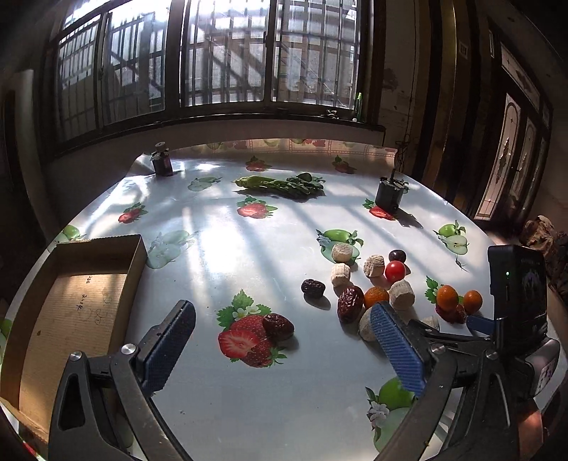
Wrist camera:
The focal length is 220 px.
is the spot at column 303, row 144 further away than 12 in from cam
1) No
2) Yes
2)

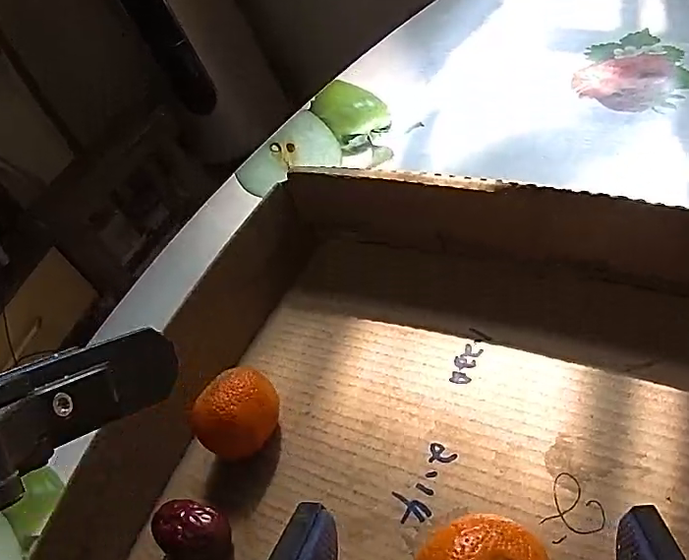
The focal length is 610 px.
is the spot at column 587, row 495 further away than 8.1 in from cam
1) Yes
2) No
2)

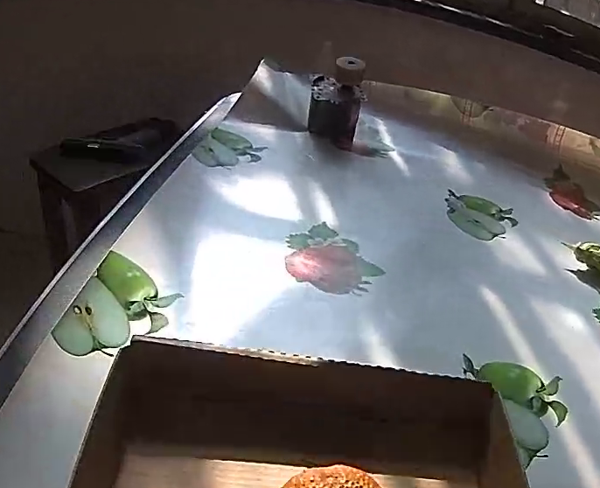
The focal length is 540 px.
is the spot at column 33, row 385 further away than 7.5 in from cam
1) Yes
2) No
1)

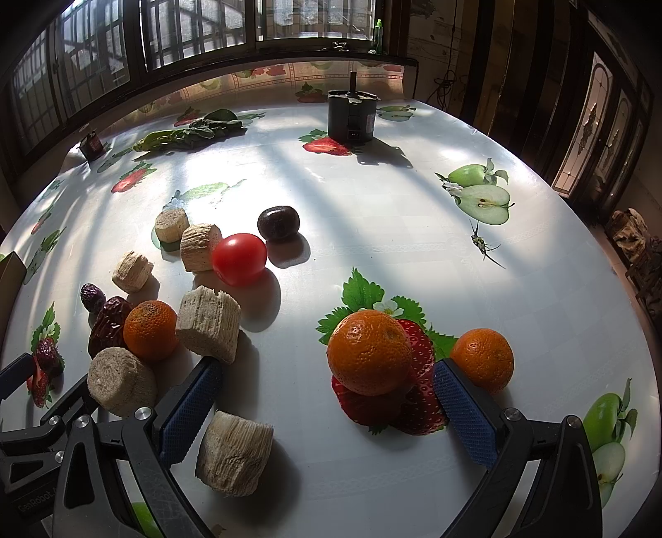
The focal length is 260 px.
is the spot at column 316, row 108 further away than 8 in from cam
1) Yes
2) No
1)

